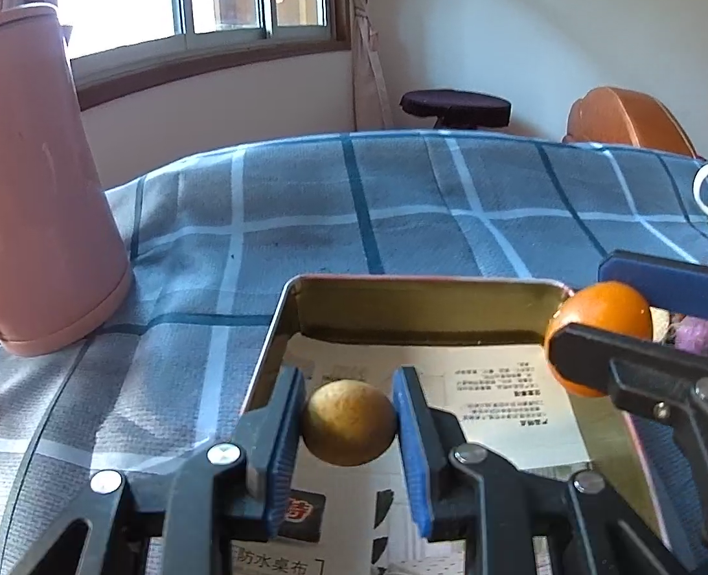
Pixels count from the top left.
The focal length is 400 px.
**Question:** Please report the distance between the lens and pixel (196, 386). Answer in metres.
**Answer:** around 0.196 m

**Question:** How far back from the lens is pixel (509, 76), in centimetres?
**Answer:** around 203.6 cm

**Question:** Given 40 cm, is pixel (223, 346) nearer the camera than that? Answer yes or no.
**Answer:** yes

